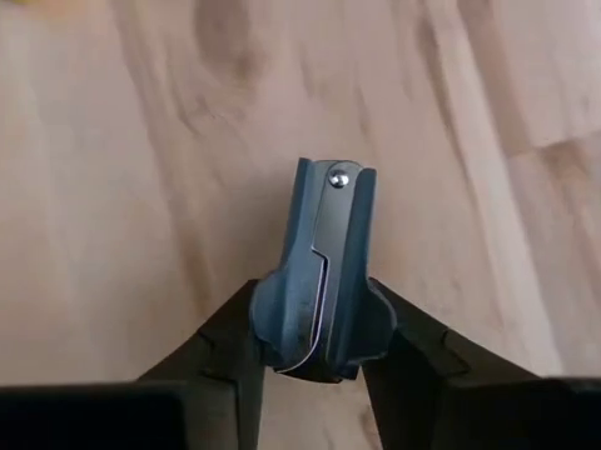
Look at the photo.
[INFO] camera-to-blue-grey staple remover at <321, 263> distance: 4 inches.
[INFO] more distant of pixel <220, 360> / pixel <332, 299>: Pixel <332, 299>.
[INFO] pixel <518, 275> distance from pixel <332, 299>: 2 inches.
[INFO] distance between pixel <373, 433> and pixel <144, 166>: 4 inches.
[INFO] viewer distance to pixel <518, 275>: 5 inches.
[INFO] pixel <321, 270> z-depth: 4 inches.
